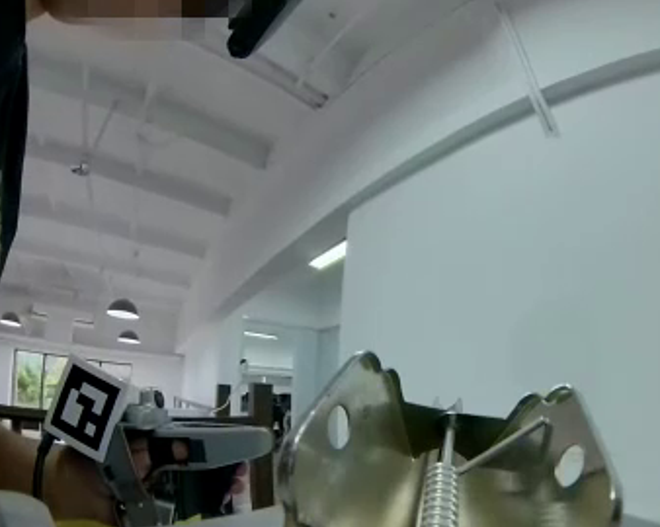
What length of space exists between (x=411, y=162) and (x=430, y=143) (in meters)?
0.125

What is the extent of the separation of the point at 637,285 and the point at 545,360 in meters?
0.290

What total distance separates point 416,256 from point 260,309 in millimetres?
4346

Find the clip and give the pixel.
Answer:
(450,516)

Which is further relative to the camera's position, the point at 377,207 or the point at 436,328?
the point at 377,207

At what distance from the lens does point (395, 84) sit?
164.0 centimetres

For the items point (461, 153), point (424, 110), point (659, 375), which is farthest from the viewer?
point (424, 110)

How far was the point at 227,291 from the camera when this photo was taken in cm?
339.1

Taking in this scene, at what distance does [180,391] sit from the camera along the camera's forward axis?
6.229 metres

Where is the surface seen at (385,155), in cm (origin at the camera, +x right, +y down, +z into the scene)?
(24.1, -52.6, 143.0)

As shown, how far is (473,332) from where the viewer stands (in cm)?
76.6

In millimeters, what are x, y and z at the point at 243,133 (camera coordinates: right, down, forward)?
(-956, -1367, 3296)

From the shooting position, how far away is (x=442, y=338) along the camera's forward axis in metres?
0.857

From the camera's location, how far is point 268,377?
16.193 ft

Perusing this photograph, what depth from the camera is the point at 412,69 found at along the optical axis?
1544 mm

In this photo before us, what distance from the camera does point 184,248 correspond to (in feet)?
18.264

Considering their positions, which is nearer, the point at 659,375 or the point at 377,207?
the point at 659,375

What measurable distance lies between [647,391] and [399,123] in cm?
148.3
